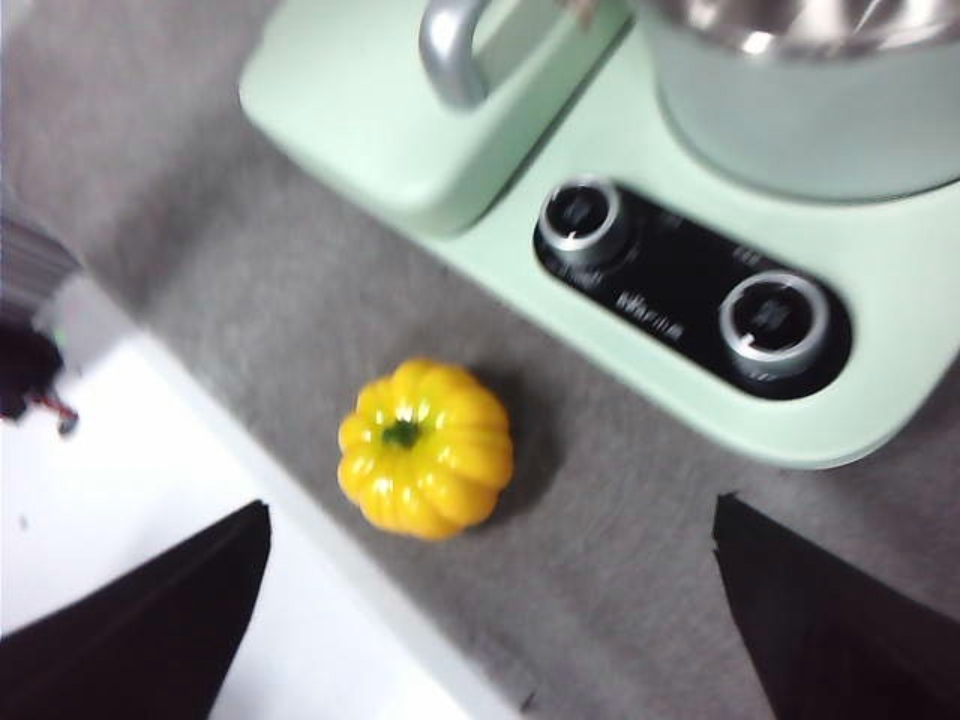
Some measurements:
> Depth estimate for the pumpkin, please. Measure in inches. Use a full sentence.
The pumpkin has a depth from the camera of 11.5 inches.
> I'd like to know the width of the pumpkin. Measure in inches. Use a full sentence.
A gripper closing on the pumpkin needs an opening of about 3.1 inches.
